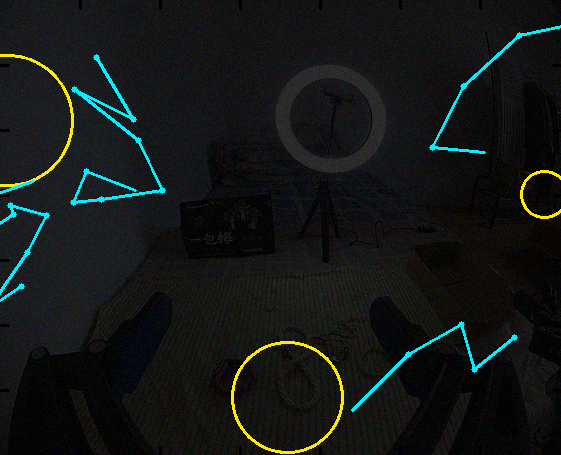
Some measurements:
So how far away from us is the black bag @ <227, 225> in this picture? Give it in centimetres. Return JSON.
{"result_cm": 59.2}
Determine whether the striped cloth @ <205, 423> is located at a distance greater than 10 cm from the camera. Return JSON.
{"result": true}
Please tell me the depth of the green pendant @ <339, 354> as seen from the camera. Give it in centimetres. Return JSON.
{"result_cm": 32.6}
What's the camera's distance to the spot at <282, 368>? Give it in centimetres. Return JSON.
{"result_cm": 30.6}
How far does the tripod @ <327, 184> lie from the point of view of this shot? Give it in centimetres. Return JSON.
{"result_cm": 58.4}
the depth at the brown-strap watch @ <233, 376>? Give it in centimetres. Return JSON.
{"result_cm": 29.6}
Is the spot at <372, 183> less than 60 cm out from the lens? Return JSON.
{"result": false}
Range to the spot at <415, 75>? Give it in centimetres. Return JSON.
{"result_cm": 142.9}
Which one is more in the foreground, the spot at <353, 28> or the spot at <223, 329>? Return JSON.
{"result": "spot at <223, 329>"}
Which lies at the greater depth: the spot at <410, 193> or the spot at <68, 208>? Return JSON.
{"result": "spot at <410, 193>"}
